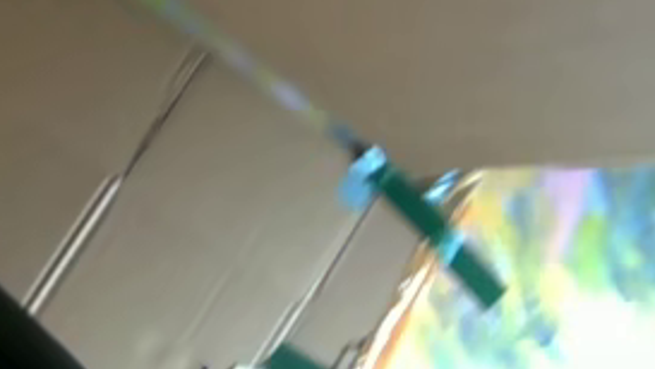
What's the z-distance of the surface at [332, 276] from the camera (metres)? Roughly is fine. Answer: About 1.13 metres.
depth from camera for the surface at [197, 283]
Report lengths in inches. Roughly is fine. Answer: About 41 inches.
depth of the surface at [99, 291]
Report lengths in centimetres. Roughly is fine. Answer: About 99 centimetres.
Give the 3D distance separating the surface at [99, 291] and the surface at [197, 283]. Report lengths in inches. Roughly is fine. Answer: About 5 inches.
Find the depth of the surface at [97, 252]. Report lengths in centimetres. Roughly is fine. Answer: About 98 centimetres.
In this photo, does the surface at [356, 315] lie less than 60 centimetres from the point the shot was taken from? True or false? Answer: False.
